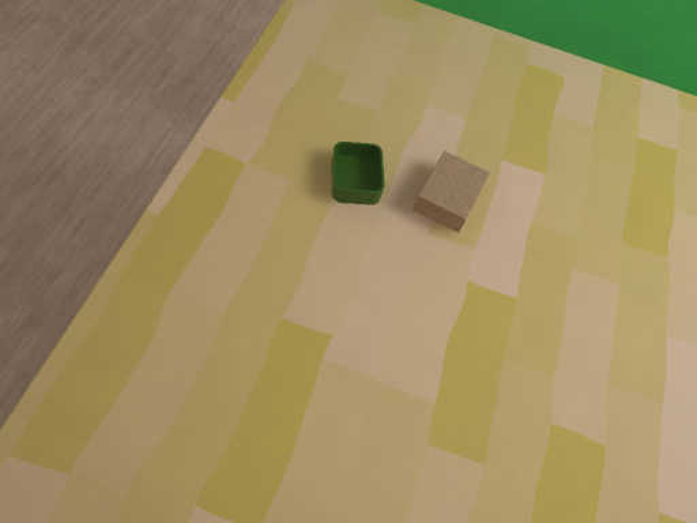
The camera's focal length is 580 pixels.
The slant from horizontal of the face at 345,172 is 0°.
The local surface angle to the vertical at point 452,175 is 90°.
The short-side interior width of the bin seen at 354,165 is 5.4 cm.
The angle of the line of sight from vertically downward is 30°.
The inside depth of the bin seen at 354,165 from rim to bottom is 2.1 cm.
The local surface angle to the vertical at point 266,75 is 90°.
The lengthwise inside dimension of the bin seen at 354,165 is 6.8 cm.
